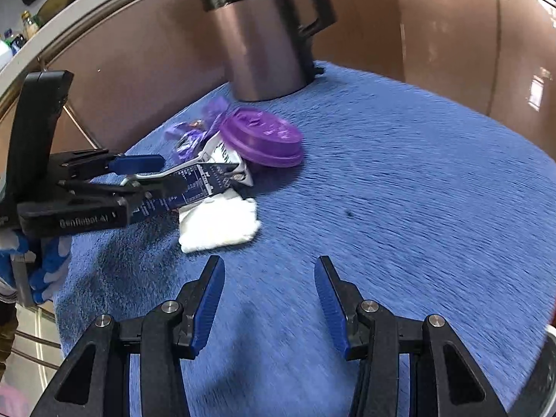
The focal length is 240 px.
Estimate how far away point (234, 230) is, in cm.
18.1
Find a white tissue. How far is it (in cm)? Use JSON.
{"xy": [220, 223], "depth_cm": 18.9}
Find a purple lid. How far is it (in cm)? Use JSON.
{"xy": [262, 140], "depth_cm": 19.4}
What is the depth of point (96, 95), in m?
0.348
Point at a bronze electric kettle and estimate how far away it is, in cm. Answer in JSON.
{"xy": [262, 39], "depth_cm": 27.3}
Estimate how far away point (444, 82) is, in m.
0.709
